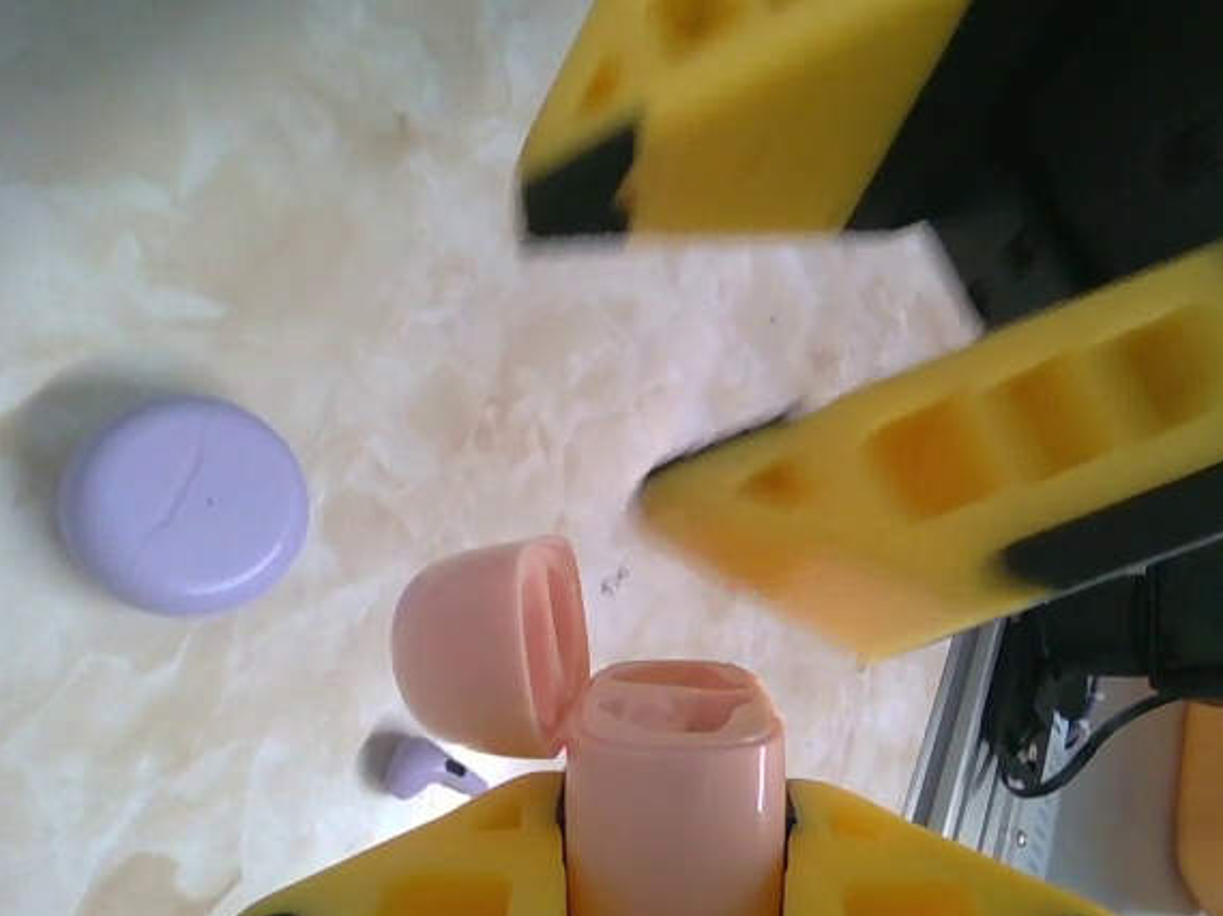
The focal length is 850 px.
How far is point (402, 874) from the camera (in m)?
0.068
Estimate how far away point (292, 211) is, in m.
0.220
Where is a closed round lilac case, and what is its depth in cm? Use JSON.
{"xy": [181, 505], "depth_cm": 17.7}
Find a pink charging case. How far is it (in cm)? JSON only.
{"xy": [668, 839], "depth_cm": 6.9}
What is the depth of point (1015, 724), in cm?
49.2
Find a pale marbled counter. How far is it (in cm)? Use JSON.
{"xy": [322, 194], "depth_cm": 22.7}
